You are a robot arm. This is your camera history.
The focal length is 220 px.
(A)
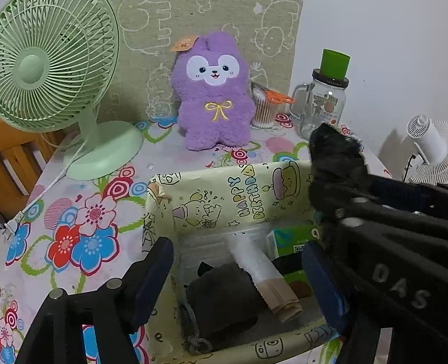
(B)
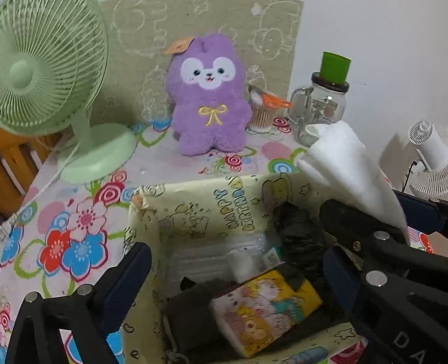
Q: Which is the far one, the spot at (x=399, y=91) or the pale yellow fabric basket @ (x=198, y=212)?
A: It's the spot at (x=399, y=91).
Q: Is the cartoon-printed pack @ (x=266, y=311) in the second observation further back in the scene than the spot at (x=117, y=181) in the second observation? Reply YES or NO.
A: NO
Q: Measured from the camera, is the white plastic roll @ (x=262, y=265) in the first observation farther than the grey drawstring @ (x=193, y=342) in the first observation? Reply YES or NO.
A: YES
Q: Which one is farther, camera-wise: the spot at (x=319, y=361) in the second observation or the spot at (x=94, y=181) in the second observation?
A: That's the spot at (x=94, y=181) in the second observation.
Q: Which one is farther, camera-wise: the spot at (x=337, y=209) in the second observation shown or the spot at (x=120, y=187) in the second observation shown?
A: the spot at (x=120, y=187) in the second observation shown
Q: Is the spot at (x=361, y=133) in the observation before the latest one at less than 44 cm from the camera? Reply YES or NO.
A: NO
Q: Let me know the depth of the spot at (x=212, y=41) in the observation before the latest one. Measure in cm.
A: 34.4 cm or so.
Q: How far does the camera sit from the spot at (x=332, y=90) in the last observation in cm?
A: That's 31.6 cm.
